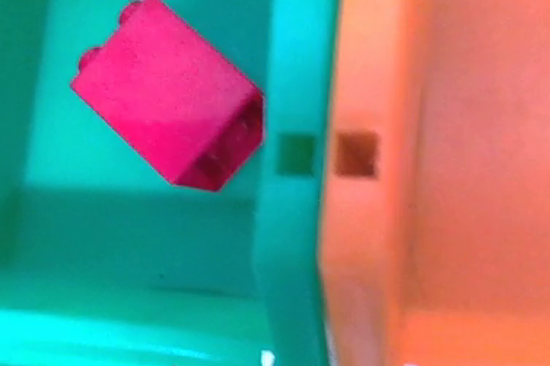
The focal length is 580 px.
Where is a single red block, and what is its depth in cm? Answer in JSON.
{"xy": [168, 113], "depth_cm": 13.9}
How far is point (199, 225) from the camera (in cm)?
17.0
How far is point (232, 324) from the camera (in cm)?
12.8
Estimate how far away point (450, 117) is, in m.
0.17
